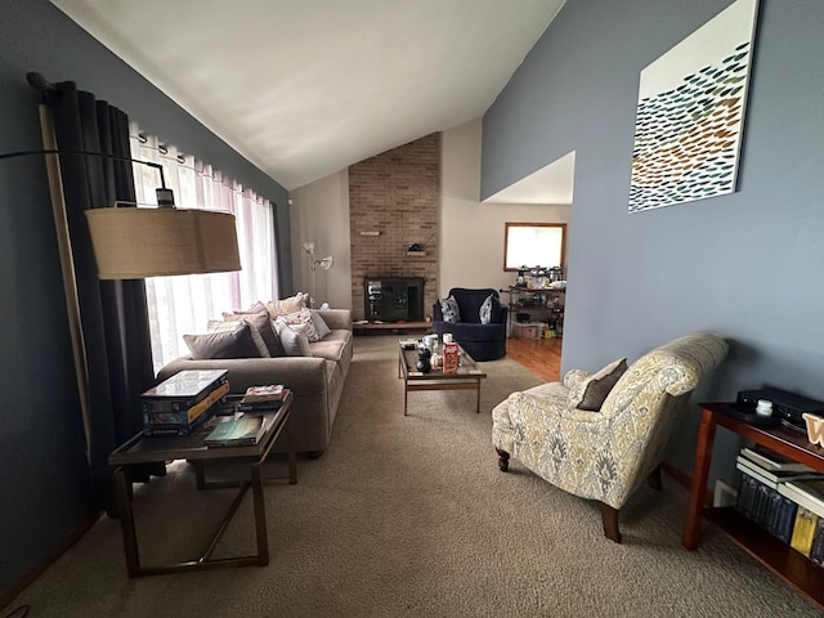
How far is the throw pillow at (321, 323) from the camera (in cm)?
402.7
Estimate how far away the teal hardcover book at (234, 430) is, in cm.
151.4
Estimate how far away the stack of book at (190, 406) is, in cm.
153.1
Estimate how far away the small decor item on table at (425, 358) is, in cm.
295.9
